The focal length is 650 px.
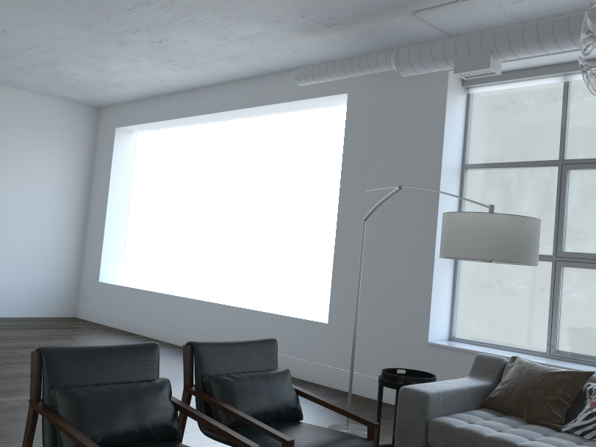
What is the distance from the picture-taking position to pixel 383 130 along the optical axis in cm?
607

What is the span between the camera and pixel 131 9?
569 cm

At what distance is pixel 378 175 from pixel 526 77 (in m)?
1.56

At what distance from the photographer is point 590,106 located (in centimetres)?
1790

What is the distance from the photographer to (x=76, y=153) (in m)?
9.93

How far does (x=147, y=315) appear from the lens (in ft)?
28.2

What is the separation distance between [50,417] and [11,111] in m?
7.46

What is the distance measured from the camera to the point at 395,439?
3670mm

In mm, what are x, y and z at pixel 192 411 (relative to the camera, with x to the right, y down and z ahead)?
(-513, 913, 3190)

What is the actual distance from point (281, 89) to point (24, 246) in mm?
4713

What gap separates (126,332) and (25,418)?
454 centimetres

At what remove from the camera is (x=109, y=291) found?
937 centimetres

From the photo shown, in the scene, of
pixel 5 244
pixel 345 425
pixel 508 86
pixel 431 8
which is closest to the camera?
pixel 345 425

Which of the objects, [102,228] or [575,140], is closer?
[102,228]

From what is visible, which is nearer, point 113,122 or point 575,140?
point 113,122

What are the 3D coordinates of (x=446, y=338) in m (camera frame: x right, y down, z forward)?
(1.30, 1.01, 5.69)

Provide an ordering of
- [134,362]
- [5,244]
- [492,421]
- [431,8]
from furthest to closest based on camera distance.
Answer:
1. [5,244]
2. [431,8]
3. [492,421]
4. [134,362]

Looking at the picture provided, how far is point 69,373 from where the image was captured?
3069 millimetres

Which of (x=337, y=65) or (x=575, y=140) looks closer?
(x=337, y=65)

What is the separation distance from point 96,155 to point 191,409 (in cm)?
758

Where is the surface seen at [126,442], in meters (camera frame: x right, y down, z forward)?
(-0.78, 1.00, 3.00)

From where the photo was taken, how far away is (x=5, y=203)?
9.23 m

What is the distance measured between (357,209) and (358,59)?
1.45 m
